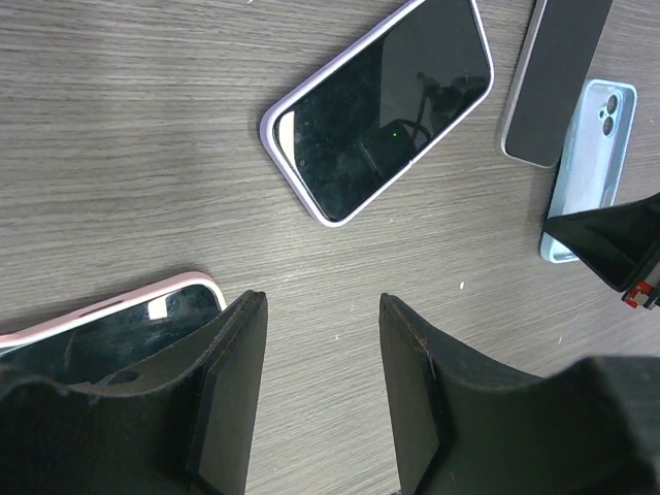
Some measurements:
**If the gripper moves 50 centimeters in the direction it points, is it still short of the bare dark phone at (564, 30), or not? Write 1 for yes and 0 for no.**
0

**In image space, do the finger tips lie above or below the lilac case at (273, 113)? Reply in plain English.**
The finger tips appear below the lilac case at (273, 113) in the picture.

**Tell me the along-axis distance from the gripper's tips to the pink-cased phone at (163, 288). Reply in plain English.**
Still 2.8 centimeters.

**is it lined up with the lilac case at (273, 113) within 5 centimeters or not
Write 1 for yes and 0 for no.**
1

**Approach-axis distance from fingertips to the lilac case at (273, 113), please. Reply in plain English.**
Looks like 9.4 centimeters.

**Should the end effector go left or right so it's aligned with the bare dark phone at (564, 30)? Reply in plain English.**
My answer: right.

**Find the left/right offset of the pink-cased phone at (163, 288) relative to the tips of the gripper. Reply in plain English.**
Just about 7.6 centimeters to the left.

